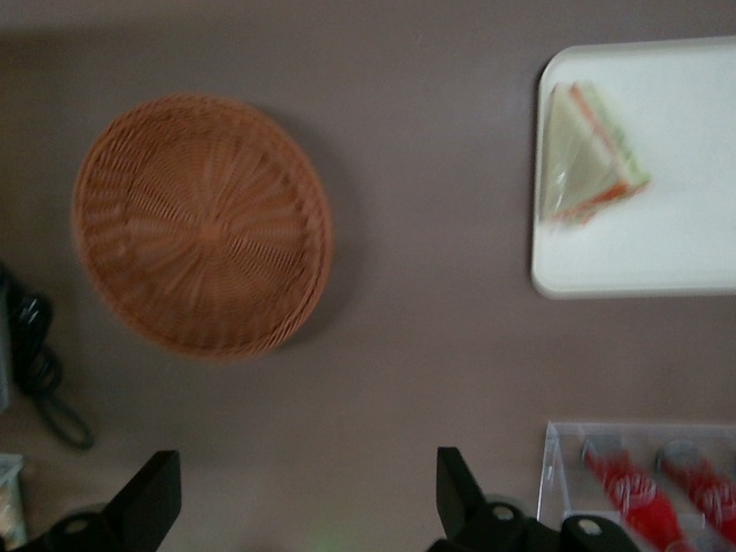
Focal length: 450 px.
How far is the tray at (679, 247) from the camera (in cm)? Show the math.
Actual span ≈ 26.7 cm
Edge pixels: (633, 44), (633, 296)
Span in the image = 296 - 44 = 252 px
Distance from the camera = focal length × actual span / span in the image = 450 × 26.7 / 252 = 47.7 cm
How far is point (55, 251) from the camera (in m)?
0.56
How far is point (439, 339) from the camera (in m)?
0.54
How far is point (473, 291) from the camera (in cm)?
52.9
